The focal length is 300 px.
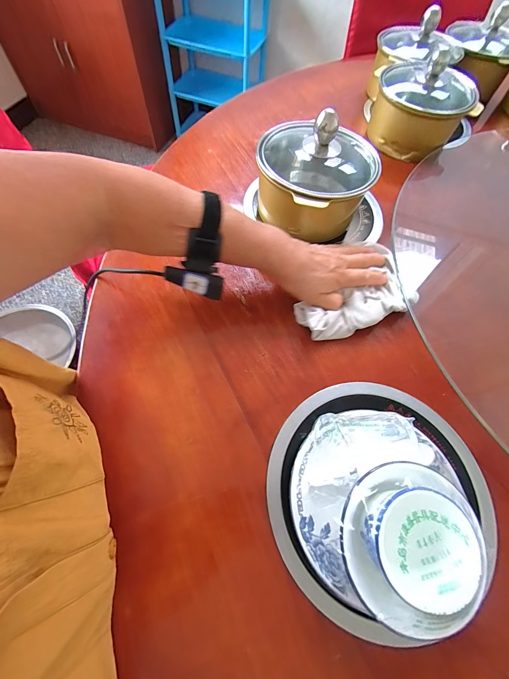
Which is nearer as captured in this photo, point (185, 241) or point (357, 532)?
point (357, 532)

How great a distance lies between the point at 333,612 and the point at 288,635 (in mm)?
41

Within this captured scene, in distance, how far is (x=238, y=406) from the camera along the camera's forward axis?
0.325m

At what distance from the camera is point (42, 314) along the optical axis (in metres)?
1.108

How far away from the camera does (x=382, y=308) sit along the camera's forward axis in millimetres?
366

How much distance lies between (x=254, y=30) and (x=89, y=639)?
6.785 ft

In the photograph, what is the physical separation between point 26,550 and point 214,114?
27.57 inches

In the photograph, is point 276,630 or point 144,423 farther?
point 144,423

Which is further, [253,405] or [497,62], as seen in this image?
[497,62]

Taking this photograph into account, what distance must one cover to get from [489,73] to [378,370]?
0.734 m

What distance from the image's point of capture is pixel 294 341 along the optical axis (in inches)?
14.38

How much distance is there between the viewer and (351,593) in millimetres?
237

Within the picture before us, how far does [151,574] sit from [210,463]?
98 millimetres

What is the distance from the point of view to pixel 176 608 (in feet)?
0.797

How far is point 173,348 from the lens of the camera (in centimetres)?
35.2

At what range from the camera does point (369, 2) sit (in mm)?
794

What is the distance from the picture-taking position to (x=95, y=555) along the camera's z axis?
20.7cm

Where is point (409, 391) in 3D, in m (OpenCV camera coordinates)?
(0.178, 0.059, 0.341)

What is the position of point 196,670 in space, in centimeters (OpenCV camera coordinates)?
(-4.4, 25.1, 22.6)

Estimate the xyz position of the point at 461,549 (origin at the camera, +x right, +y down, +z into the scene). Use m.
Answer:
(0.147, 0.149, 0.211)

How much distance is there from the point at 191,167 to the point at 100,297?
0.271 metres

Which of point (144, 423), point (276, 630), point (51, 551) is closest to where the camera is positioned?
point (51, 551)

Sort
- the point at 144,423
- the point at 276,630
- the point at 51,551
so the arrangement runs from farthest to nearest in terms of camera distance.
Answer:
1. the point at 144,423
2. the point at 276,630
3. the point at 51,551
